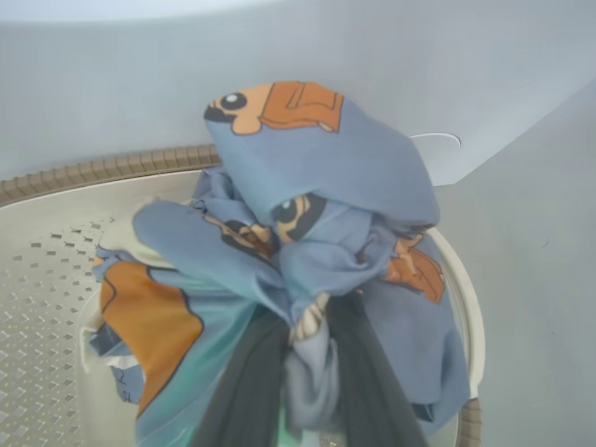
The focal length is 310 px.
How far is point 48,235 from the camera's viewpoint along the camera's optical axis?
189mm

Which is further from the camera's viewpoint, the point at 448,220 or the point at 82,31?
the point at 448,220

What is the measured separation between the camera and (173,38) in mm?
110

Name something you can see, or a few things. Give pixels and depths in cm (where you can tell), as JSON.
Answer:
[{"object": "clothes", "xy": [323, 162]}, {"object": "basket", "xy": [44, 180], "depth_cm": 17.3}]

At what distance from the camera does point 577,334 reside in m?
0.32

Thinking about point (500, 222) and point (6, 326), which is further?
point (500, 222)

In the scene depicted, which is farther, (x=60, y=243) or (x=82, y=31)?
(x=60, y=243)

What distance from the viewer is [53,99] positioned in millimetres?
123

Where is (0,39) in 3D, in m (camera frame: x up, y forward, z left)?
(0.061, 0.098, 0.098)

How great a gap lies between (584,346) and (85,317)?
0.49 m

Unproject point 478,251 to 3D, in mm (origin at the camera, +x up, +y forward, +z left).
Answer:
(-31, 334, -202)

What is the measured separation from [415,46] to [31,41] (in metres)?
0.14

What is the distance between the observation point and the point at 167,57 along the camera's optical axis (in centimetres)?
11.5

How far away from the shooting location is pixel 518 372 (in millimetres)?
298

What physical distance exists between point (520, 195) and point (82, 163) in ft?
1.43

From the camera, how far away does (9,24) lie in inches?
3.81

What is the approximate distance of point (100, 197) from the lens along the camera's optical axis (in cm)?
18.5

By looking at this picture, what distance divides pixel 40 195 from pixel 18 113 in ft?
0.22
